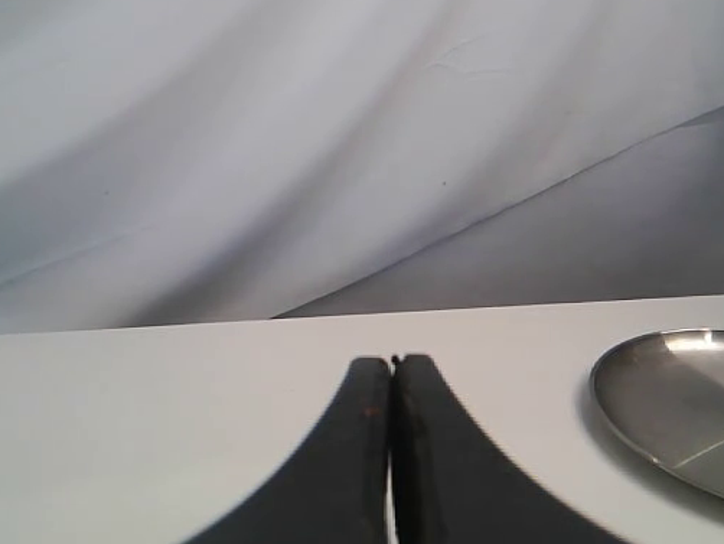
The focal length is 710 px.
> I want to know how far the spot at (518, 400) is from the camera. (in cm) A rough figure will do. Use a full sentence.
The camera is separated from the spot at (518, 400) by 45 cm.
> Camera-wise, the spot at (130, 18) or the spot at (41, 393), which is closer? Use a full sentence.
The nearer to the camera, of the spot at (130, 18) and the spot at (41, 393), is the spot at (41, 393).
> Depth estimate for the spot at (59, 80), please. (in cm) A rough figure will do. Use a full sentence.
From the lens, the spot at (59, 80) is about 62 cm away.
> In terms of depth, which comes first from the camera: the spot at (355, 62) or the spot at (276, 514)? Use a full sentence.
Comparing the spot at (355, 62) with the spot at (276, 514), the nearer to the camera is the spot at (276, 514).
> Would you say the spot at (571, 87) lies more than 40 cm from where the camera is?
yes
